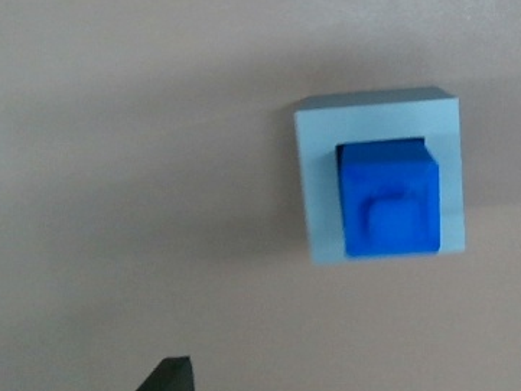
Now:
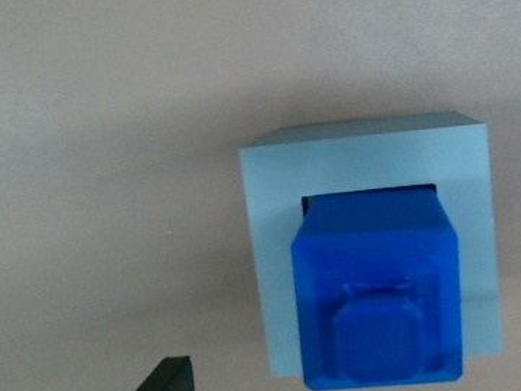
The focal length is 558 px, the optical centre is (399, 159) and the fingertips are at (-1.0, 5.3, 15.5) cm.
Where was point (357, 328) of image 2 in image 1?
[383, 215]
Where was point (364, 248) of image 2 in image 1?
[384, 172]
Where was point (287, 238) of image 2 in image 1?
[329, 170]
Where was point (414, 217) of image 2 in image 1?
[412, 156]
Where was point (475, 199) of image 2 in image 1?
[450, 148]
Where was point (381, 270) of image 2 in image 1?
[394, 184]
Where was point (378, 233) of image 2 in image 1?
[392, 163]
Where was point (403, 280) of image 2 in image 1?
[407, 191]
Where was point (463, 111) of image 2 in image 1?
[443, 87]
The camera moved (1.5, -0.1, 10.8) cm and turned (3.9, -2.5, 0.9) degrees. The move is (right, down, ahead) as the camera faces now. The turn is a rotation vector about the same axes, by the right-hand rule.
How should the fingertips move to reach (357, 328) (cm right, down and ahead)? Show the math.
In image 1: (383, 215)
Lens distortion: small
Corrected for the turn = (383, 215) rotated by (-3.9, 2.5, -0.9) degrees = (409, 254)
Parallax in y = 254 - 328 = -74 px
Pixels from centre = 254 - 159 = 95 px
Depth = (focal length * move down - pixels from centre * move ahead) / parallax = (558 * (-0.1) - 95 * 10.8) / (-74) = (-55.8 - 1026) / (-74) = -1081.8 / (-74) = 14.6 cm
Right of the camera = (x - centre x) * depth / focal length = (357 - 399) * 14.6 / 558 = -1.1 cm
Down from the camera = (y - centre y) * depth / focal length = (328 - 159) * 14.6 / 558 = 4.4 cm
Offset = (right, down, depth) - fingertips = (-1.1, 4.4, 14.6) - (-1.0, 5.3, 15.5) = (-0.1, -0.9, -0.9) cm
Between the fingers? yes
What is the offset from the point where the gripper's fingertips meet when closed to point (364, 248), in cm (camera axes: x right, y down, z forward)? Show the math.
In image 1: (384, 172)
Lens distortion: small
Corrected for the turn = (384, 172) rotated by (-3.9, 2.5, -0.9) degrees = (409, 210)
Parallax in x = 409 - 364 = 45 px
Pixels from centre = 409 - 399 = 10 px
Depth = (focal length * move right - pixels from centre * move ahead) / parallax = (558 * 1.5 - 10 * 10.8) / 45 = (837 - 108) / 45 = 729 / 45 = 16.2 cm
Right of the camera = (x - centre x) * depth / focal length = (364 - 399) * 16.2 / 558 = -1.0 cm
Down from the camera = (y - centre y) * depth / focal length = (248 - 159) * 16.2 / 558 = 2.6 cm
Offset = (right, down, depth) - fingertips = (-1.0, 2.6, 16.2) - (-1.0, 5.3, 15.5) = (0.0, -2.7, 0.7) cm
Between the fingers? no
